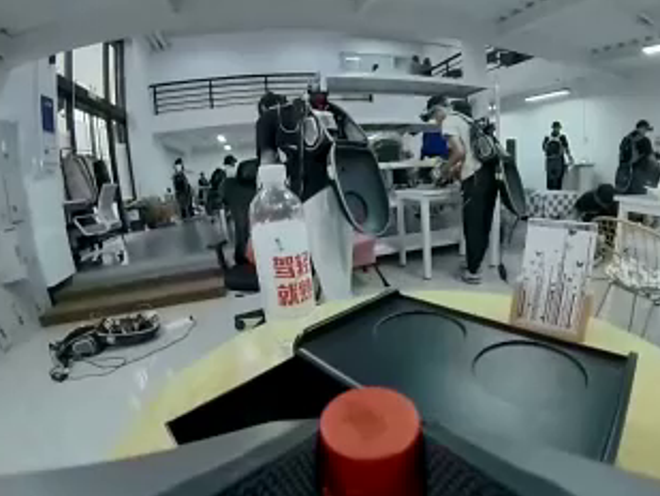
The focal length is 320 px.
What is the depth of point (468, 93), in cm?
337.9
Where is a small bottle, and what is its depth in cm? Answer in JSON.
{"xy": [278, 214], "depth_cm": 34.1}
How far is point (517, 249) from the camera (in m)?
3.487
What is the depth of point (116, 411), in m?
1.264
